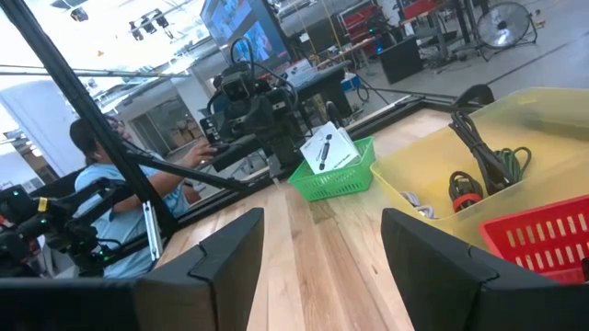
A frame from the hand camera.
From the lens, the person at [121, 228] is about 831 mm away.
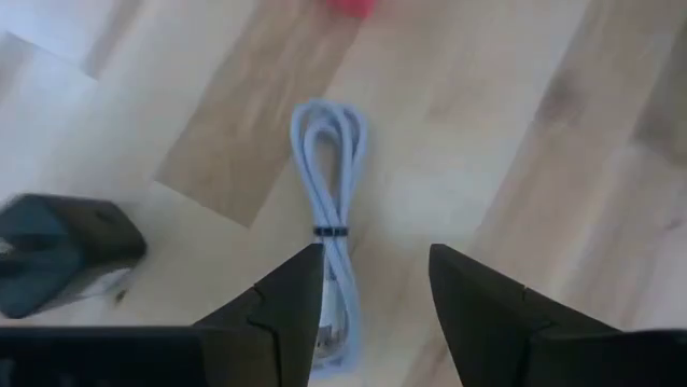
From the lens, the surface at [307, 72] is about 156 mm away.
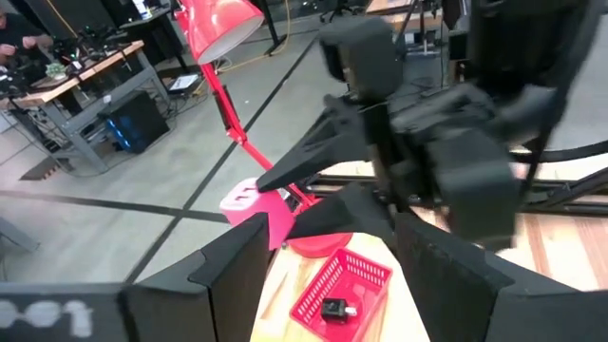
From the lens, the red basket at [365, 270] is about 543 mm away.
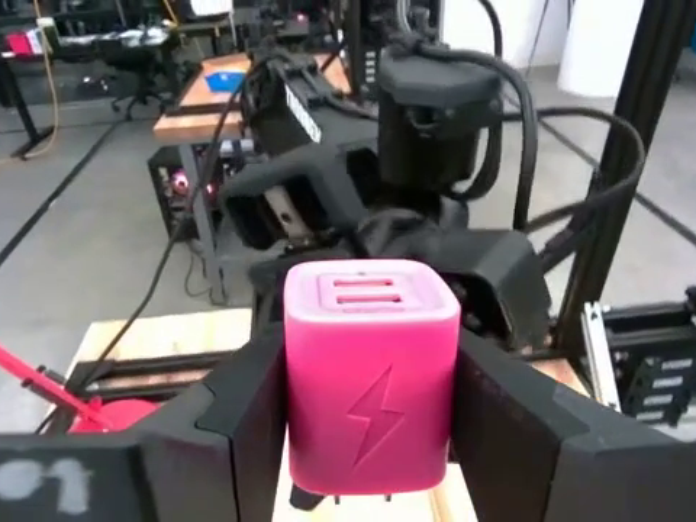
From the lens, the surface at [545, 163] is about 3156 mm away.
